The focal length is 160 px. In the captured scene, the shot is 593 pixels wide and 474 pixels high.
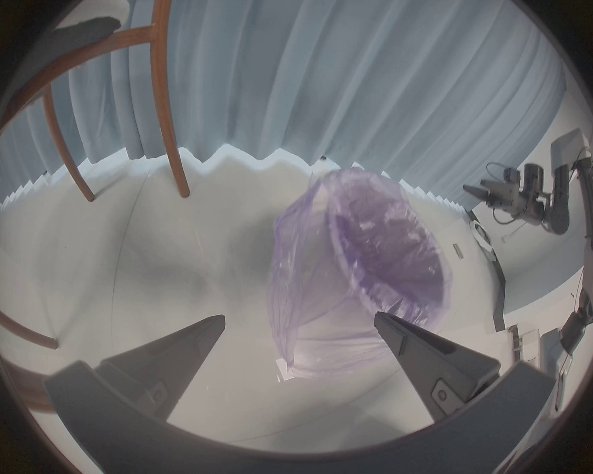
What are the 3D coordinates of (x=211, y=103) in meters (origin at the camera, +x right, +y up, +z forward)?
(-0.225, 0.356, 0.313)

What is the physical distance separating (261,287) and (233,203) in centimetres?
24.3

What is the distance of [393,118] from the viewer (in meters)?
0.499

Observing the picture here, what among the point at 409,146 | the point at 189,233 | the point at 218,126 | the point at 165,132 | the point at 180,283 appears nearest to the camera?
the point at 165,132

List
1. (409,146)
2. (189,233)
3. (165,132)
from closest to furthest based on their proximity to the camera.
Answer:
(165,132)
(189,233)
(409,146)

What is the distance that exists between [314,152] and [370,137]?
0.749 feet

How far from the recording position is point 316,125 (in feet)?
1.494

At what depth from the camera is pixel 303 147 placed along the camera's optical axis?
0.538 m

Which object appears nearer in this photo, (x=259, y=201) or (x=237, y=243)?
(x=237, y=243)

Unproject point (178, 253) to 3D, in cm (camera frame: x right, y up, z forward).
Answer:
(-26.6, -3.6, 31.0)

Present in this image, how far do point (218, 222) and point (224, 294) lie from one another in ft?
0.585

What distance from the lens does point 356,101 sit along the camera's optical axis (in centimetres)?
43.2

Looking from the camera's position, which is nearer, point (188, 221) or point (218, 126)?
point (188, 221)

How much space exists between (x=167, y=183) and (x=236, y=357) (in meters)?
0.487

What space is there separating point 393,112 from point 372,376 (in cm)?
89.9

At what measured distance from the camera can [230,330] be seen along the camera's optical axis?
277mm

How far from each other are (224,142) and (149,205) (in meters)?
0.340

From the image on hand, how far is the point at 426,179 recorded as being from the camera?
0.847 m

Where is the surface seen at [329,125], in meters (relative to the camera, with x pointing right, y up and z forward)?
(0.104, 0.358, 0.439)

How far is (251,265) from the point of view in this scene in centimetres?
35.8

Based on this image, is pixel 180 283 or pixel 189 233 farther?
pixel 189 233

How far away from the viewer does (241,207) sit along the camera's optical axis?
0.424 meters

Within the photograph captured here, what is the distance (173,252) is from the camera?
306mm
